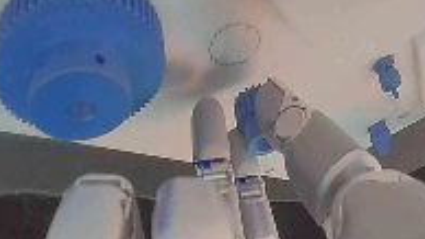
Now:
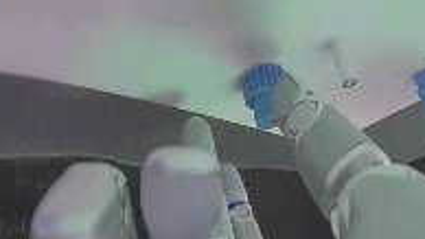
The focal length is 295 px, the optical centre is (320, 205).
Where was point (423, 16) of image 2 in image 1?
[364, 98]
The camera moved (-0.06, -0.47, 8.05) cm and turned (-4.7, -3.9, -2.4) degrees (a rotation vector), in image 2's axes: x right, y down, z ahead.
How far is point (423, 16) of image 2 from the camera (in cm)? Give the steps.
Match in image 1: (364, 98)
Lens distortion: too large to triangulate
Depth ≈ 13.9 cm
